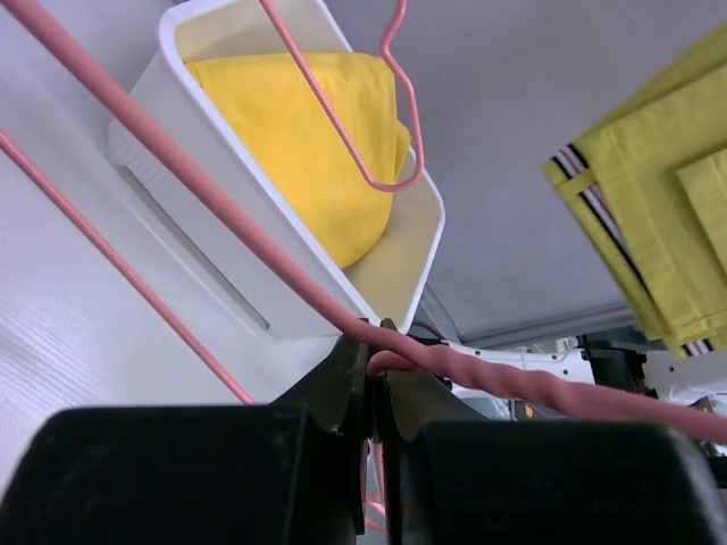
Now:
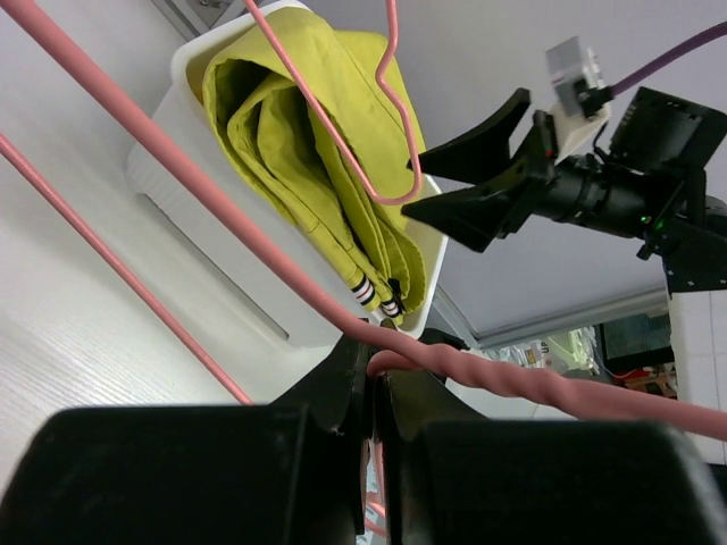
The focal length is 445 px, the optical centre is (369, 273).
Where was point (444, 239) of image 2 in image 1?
[437, 235]
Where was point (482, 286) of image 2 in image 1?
[471, 288]
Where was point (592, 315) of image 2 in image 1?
[580, 324]
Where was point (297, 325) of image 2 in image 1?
[279, 317]
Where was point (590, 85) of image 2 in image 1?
moved
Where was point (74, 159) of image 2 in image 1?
[51, 127]
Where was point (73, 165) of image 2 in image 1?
[50, 133]
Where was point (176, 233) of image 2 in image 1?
[158, 213]
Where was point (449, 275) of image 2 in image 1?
[439, 275]
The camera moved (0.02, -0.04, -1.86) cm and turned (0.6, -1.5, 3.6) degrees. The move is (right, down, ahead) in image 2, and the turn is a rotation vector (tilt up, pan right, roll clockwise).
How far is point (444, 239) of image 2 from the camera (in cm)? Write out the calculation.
Same point in image 1: (437, 235)
Lens distortion: small
With the camera's turn undone = (437, 235) rotated by (-0.6, 1.5, -3.6) degrees = (447, 235)
Shift in y = 235 - 239 = -4 px, too small to triangulate
Depth ≈ 59.5 cm
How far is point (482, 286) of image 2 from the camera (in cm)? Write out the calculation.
Same point in image 1: (471, 288)
Lens distortion: small
With the camera's turn undone = (471, 288) rotated by (-0.6, 1.5, -3.6) degrees = (484, 286)
Shift in x = 484 - 482 = 2 px, too small to triangulate
Depth ≈ 85.5 cm
